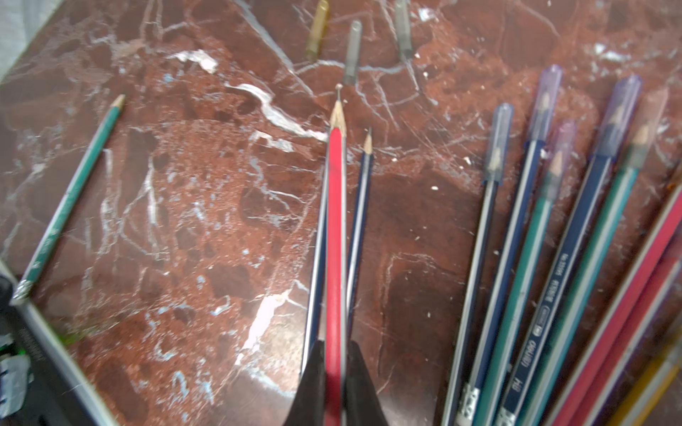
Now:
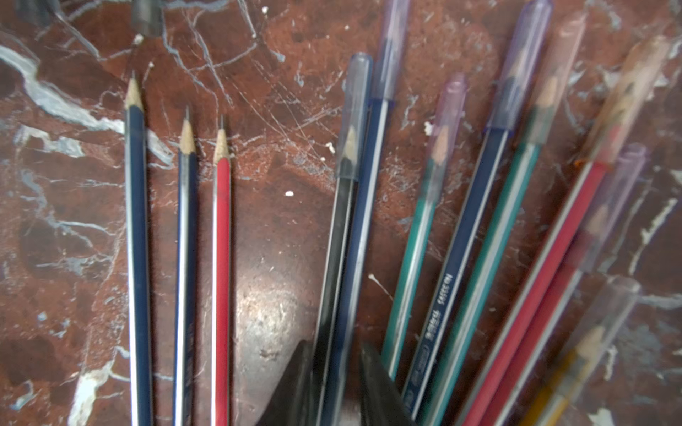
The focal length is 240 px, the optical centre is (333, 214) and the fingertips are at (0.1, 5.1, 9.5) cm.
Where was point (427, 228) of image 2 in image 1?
[546, 220]
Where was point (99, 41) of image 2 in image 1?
[313, 85]
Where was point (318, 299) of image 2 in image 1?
[452, 264]
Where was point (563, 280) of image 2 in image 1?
[663, 272]
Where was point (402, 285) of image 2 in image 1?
[525, 258]
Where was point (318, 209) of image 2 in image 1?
[456, 200]
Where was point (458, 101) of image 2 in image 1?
[569, 137]
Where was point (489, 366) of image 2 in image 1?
[599, 336]
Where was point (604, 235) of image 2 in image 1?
out of view
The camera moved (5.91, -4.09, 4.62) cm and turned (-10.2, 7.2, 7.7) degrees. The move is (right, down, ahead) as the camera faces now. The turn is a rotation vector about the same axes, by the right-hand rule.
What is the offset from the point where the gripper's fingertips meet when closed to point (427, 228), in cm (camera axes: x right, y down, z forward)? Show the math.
In image 1: (546, 220)
Lens distortion: small
Without the rotation = (546, 220) rotated by (10.2, -7.2, -7.7) degrees = (497, 154)
Shift in y = 154 - 228 = -74 px
Pixels from centre = 154 - 214 = -60 px
Depth = (focal length * move down - pixels from centre * move ahead) / shift = (240 * (-4.09) - (-60) * 4.62) / (-74) = (-981.6 - (-277.2)) / (-74) = -704.4 / (-74) = 9.5 cm
Right of the camera = (x - centre x) * depth / focal length = (427 - 333) * 9.5 / 240 = 3.7 cm
Down from the camera = (y - centre y) * depth / focal length = (228 - 214) * 9.5 / 240 = 0.6 cm
From the fingertips = (right, down, depth) - fingertips = (3.7, 0.6, 9.5) - (0.1, 5.1, 9.5) = (3.6, -4.5, 0.0) cm
Between the fingers? no
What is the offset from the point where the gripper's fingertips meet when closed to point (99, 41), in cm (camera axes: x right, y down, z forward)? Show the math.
In image 1: (313, 85)
Lens distortion: small
Without the rotation = (313, 85) rotated by (10.2, -7.2, -7.7) degrees = (255, 26)
Shift in x = 255 - 99 = 156 px
Pixels from centre = 255 - 333 = -78 px
Depth = (focal length * move right - pixels from centre * move ahead) / shift = (240 * 5.91 - (-78) * 4.62) / 156 = (1418.4 - (-360.36)) / 156 = 1778.76 / 156 = 11.4 cm
Right of the camera ~ -11.2 cm
Down from the camera ~ -7.8 cm
From the fingertips = (right, down, depth) - fingertips = (-11.2, -7.8, 11.4) - (0.1, 5.1, 9.5) = (-11.3, -12.9, 1.9) cm
Between the fingers? no
